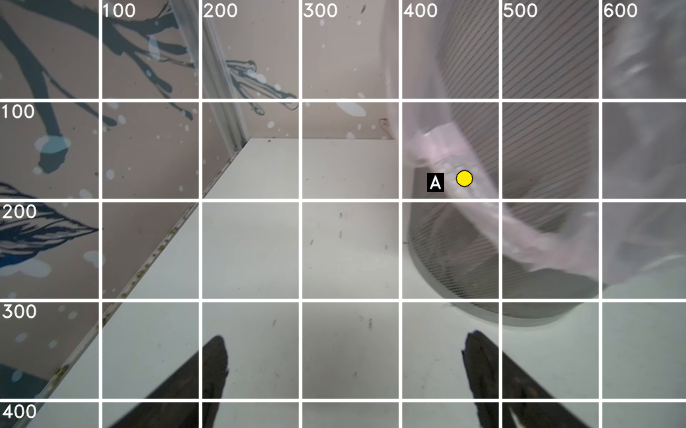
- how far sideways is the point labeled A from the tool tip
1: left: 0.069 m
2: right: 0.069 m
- 2
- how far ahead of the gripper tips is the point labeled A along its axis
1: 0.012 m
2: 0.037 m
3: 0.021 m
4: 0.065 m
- 4
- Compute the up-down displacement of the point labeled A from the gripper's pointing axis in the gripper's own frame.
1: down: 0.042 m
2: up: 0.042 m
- 2
